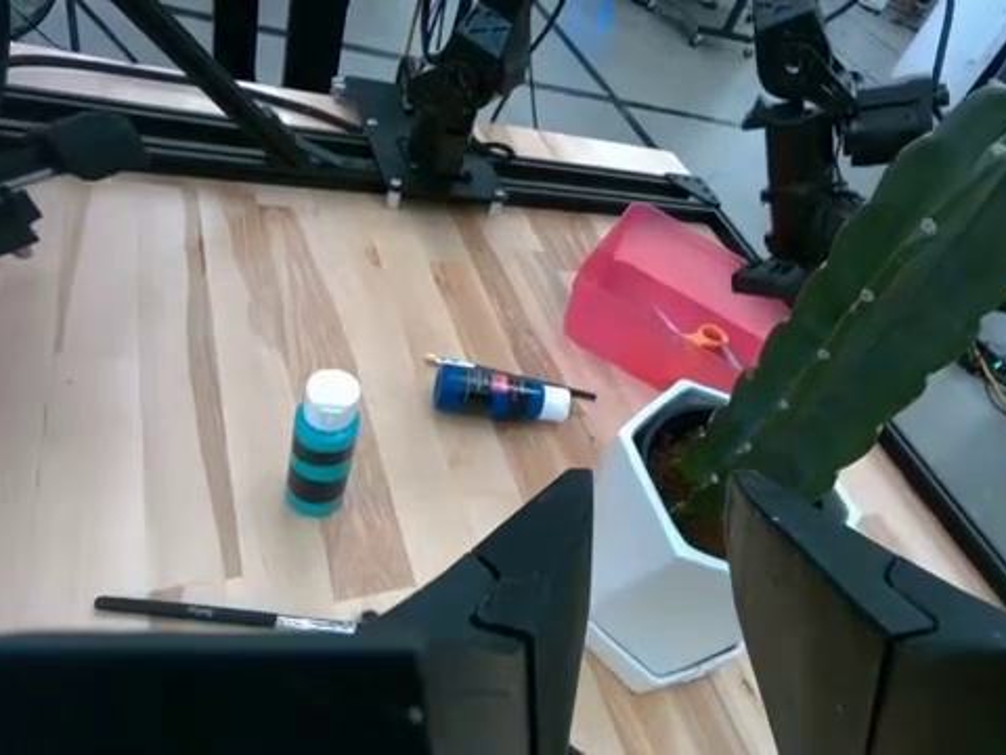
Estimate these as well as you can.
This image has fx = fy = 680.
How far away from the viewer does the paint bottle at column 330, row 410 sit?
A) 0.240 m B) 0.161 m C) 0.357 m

C

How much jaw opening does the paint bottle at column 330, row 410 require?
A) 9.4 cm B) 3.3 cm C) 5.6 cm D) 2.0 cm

B

